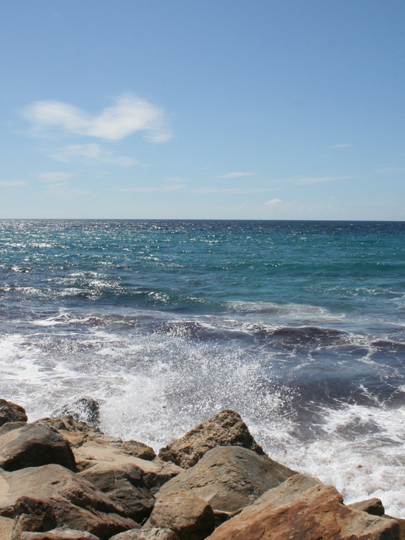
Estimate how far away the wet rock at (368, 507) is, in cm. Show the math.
Edge pixels: (348, 504), (384, 513)
Physical size ~ 36.7 cm
Size in the image = sqrt((384 - 348)**2 + (513 - 504)**2) = 37 px
Focal length ~ 480 px
Distance = focal length * physical size / size in the image = 480 * 36.7 / 37 = 476.1 cm
